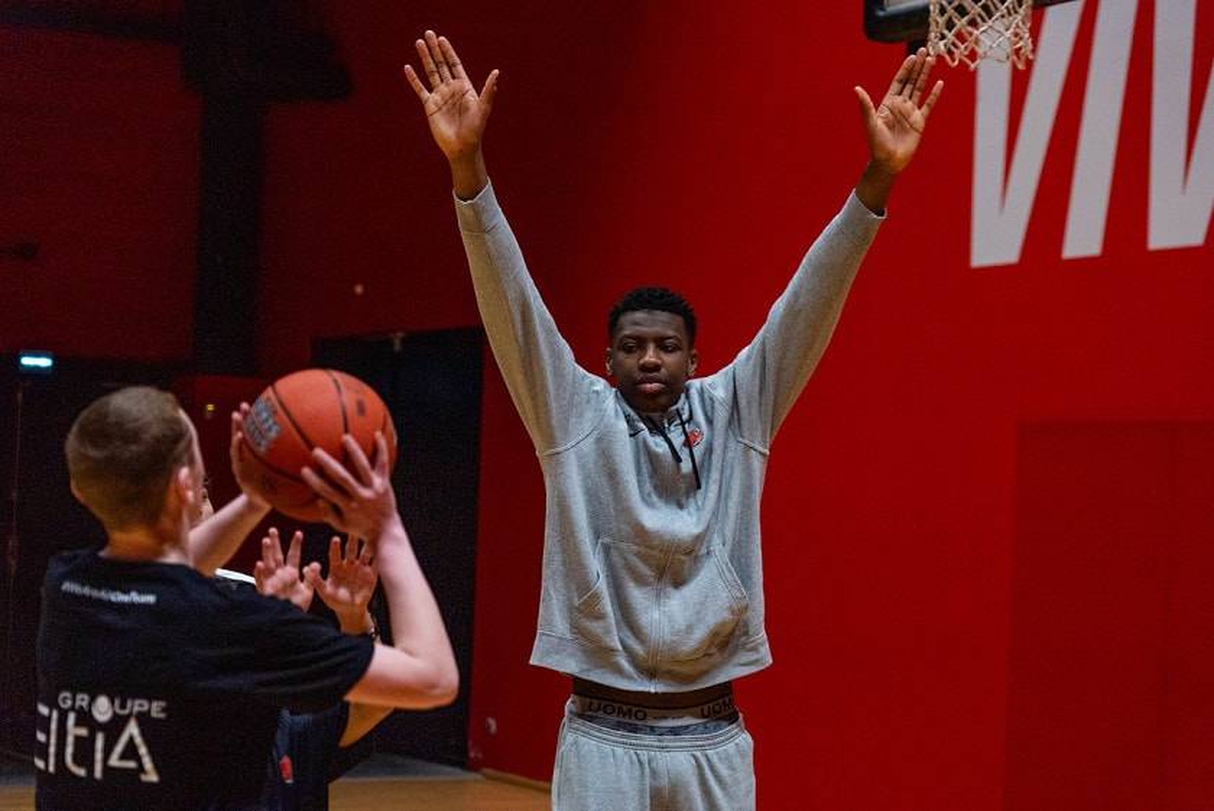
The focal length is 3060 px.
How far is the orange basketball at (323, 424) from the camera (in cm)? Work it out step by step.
Opposite edges: (241, 443), (396, 443)
Actual span ≈ 24.0 cm
Span in the image = 396 − 241 = 155 px
Distance = focal length × actual span / span in the image = 3060 × 24.0 / 155 = 473.8 cm
